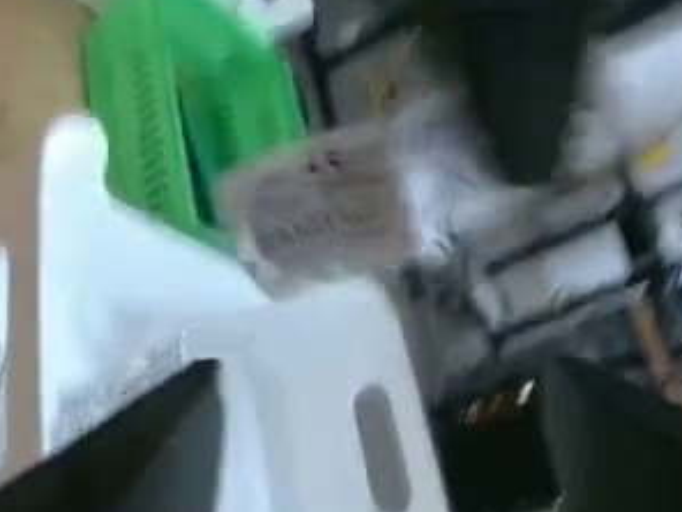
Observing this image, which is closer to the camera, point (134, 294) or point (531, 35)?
point (531, 35)

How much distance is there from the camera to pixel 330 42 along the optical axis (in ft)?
11.310

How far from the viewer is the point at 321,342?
340 mm

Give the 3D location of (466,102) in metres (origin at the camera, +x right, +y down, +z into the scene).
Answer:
(0.022, -0.027, 0.132)

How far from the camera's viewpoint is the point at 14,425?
0.154 meters

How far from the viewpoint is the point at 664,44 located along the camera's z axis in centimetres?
318.0

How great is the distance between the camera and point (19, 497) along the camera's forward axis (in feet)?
0.211

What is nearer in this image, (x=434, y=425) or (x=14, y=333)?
(x=14, y=333)

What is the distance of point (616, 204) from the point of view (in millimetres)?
3451

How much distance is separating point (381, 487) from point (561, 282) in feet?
11.168

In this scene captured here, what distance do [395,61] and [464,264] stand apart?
1.220 m

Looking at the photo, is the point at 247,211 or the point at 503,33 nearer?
the point at 503,33

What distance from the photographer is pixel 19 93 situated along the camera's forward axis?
30.7 centimetres

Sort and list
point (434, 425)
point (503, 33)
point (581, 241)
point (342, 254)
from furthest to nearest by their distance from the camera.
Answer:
point (581, 241)
point (434, 425)
point (342, 254)
point (503, 33)

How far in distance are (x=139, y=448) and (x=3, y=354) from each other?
0.394ft

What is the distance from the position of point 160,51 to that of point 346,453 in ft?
0.619

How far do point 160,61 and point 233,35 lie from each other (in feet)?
0.295

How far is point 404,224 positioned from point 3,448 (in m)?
0.097

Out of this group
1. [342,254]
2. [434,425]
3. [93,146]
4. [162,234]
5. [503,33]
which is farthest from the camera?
[434,425]

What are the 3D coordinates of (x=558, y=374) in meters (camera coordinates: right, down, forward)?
(0.029, 0.016, 0.100)

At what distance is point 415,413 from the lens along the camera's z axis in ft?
1.048

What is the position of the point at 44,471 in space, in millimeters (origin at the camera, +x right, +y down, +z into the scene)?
(-28, 20, 70)

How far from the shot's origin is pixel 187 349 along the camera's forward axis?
0.325 meters
